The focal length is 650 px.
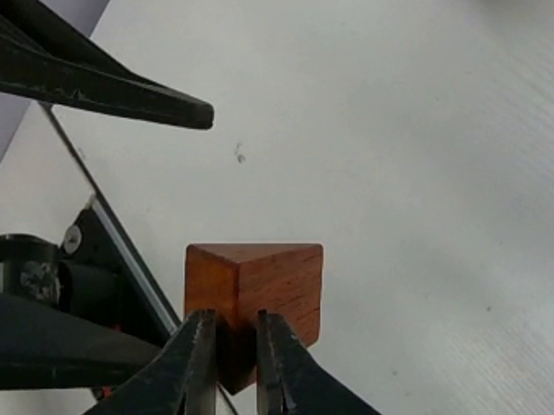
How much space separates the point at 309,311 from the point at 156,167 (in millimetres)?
445

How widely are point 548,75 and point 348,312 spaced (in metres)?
0.190

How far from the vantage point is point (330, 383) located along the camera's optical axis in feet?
0.315

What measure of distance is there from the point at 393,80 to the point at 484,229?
123 mm

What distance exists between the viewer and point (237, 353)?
14.1cm

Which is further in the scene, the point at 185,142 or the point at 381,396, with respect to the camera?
the point at 185,142

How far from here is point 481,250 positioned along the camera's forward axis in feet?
1.274

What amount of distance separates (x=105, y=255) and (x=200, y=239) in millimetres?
114

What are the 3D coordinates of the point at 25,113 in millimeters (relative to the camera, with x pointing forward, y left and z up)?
(769, 306, 114)

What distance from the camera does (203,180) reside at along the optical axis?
55.0 cm

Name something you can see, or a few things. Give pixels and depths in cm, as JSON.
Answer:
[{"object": "reddish-brown wooden wedge block", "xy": [254, 299], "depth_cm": 14.5}]

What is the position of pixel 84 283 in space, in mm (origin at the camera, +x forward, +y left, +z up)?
(546, 167, -66)

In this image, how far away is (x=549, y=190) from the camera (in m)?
0.369

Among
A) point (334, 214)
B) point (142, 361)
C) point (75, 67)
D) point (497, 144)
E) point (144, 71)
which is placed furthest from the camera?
point (144, 71)

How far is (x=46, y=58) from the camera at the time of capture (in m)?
0.138

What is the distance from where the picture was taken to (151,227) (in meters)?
0.584

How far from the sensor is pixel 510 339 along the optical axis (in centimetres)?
36.9

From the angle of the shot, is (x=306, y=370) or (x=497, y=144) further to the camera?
(x=497, y=144)
